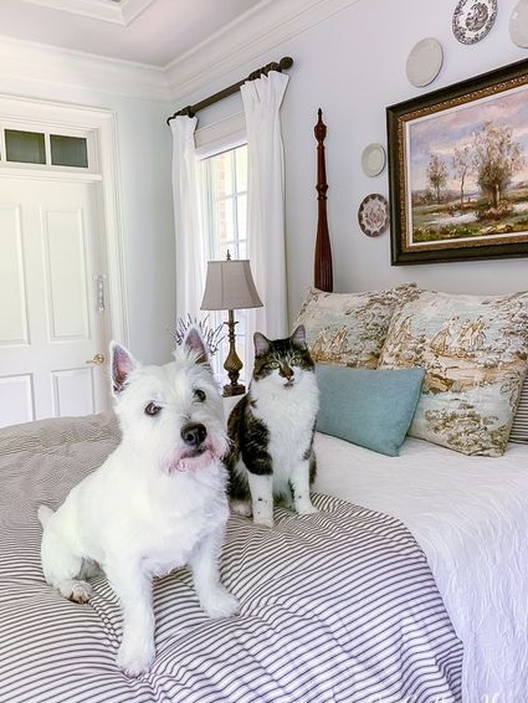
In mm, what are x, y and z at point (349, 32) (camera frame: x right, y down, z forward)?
(431, -1605, 2807)

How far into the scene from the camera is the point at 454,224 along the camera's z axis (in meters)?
2.38

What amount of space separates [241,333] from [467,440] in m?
2.45

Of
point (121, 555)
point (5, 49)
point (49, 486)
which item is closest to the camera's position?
point (121, 555)

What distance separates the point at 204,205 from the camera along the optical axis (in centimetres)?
412

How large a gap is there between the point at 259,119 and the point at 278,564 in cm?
282

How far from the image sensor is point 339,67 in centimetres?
288

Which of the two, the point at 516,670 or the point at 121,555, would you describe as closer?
the point at 121,555

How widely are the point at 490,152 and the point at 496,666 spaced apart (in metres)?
1.82

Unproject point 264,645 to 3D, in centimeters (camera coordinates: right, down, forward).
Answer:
(0, 47, 90)

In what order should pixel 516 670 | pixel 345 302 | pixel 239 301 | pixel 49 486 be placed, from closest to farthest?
pixel 516 670 → pixel 49 486 → pixel 345 302 → pixel 239 301

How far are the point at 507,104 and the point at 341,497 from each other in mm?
1663

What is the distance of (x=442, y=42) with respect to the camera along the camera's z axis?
2.39m

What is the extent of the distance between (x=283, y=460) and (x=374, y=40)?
7.37 feet

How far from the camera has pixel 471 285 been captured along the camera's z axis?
2377mm

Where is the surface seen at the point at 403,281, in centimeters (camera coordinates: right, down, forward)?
(66, -34, 268)

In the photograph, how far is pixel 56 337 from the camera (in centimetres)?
393

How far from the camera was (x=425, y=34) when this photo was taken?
246 centimetres

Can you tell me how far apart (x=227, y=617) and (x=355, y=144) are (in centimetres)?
246

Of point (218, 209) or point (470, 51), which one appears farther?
point (218, 209)

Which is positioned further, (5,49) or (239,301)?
(5,49)

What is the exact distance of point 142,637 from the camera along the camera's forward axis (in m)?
0.88

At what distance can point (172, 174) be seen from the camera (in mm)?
4163
